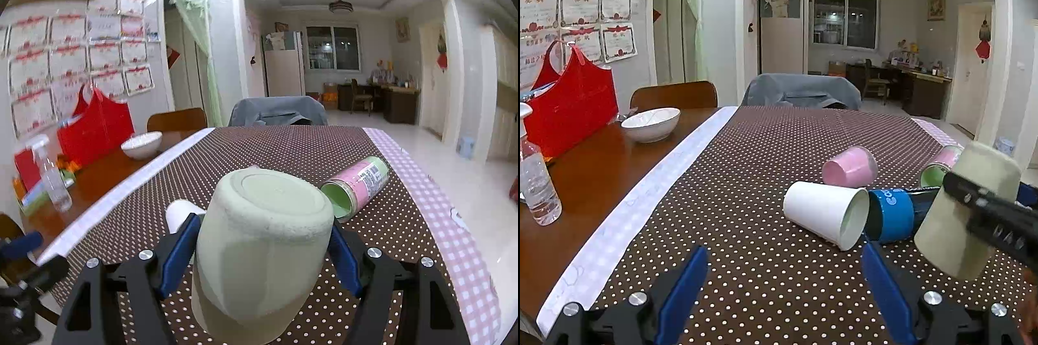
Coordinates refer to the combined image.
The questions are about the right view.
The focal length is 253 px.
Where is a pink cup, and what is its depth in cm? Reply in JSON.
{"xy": [849, 166], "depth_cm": 35.7}
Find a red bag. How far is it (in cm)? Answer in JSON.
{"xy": [573, 104], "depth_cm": 56.5}
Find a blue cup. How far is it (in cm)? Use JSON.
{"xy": [894, 214], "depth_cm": 25.8}
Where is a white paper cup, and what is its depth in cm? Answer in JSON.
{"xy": [824, 213], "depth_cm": 26.4}
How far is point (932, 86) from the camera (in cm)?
330.9
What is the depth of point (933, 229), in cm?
18.0
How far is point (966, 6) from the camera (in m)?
2.39
